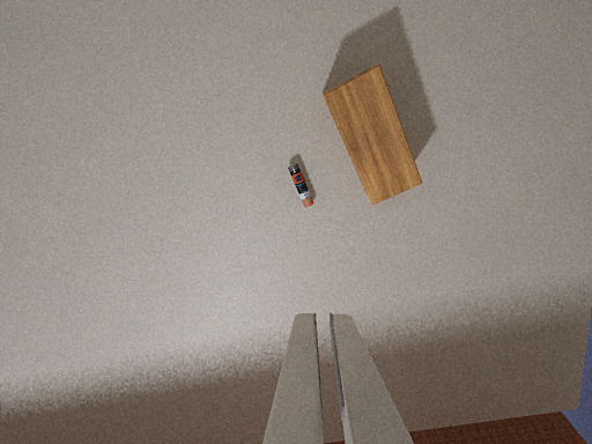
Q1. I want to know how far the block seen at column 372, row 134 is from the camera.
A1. Roughly 24.1 cm.

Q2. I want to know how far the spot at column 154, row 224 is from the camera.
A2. Roughly 32.6 cm.

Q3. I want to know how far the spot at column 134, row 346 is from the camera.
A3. Roughly 39.8 cm.

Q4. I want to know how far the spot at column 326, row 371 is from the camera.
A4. Roughly 40.6 cm.

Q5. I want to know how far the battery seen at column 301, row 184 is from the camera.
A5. Roughly 29.2 cm.

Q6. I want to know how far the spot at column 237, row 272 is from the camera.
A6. Roughly 34.7 cm.

